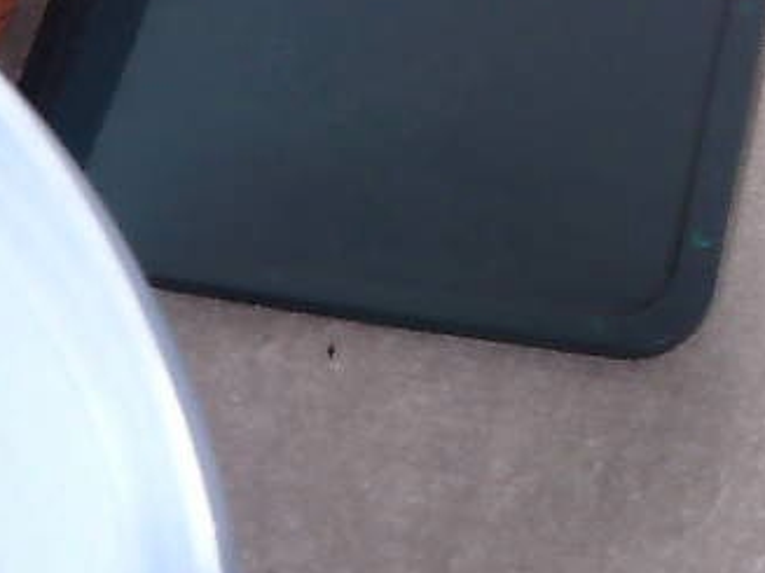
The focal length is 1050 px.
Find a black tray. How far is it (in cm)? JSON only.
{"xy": [403, 127], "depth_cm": 37.4}
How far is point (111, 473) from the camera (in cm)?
14.5
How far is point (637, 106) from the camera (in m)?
0.351
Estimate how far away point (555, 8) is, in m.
0.371
